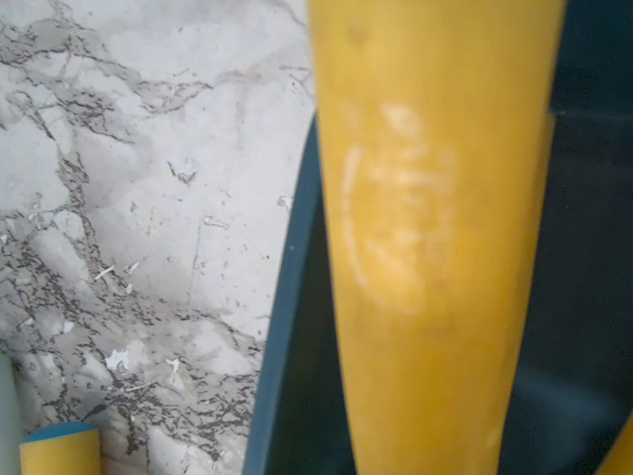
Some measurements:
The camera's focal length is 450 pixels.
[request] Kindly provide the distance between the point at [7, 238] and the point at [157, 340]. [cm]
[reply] 9.2 centimeters
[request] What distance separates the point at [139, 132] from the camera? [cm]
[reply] 20.3 centimeters
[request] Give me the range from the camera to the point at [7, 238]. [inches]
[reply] 9.2 inches
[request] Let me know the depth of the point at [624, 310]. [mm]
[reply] 113 millimeters
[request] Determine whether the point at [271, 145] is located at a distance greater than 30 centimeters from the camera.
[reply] no
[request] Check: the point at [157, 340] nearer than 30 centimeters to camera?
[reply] yes
